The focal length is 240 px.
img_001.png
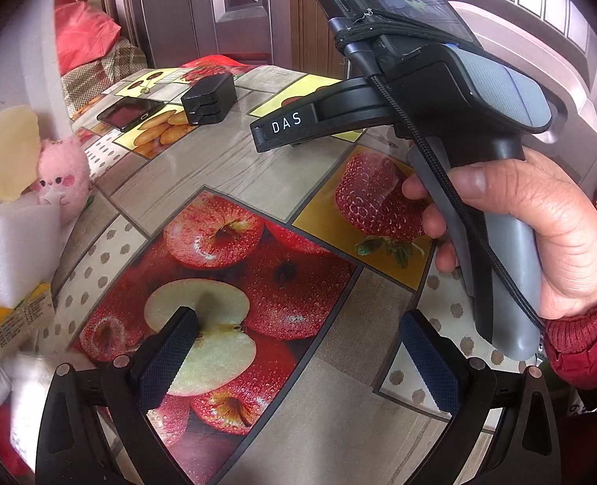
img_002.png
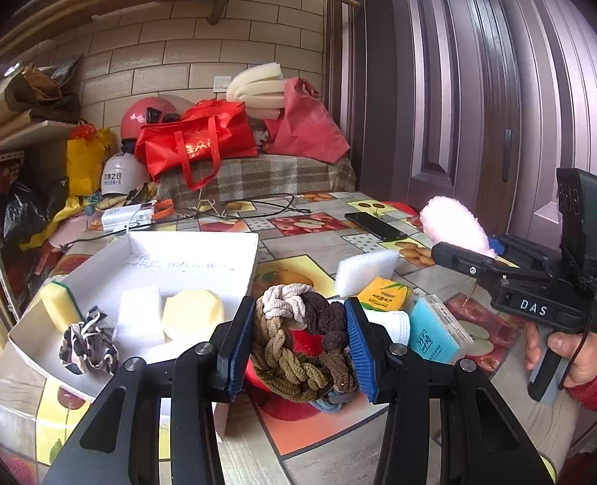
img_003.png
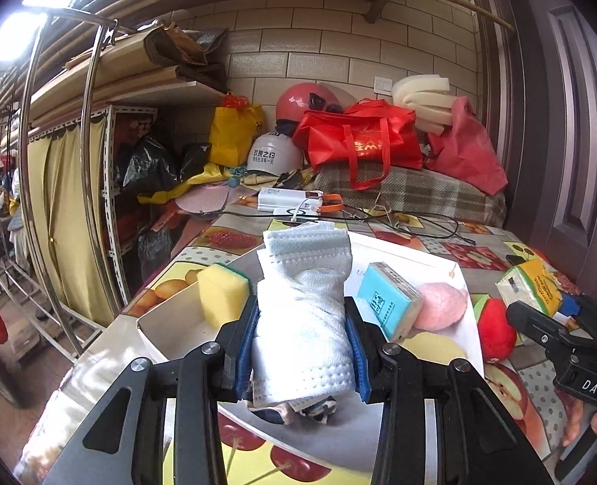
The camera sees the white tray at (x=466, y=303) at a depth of 21 cm.
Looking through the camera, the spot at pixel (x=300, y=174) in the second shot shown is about 84 cm away.
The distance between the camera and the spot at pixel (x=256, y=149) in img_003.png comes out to 82 cm.
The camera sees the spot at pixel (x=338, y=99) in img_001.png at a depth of 9 cm.
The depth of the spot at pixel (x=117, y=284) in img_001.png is 12 cm.
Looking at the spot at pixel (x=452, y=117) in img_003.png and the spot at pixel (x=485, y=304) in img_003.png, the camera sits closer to the spot at pixel (x=485, y=304) in img_003.png.
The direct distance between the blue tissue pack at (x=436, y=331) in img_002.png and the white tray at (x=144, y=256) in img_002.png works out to 43 cm.
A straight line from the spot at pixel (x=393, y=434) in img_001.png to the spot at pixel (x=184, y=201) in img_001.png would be 19 cm long.
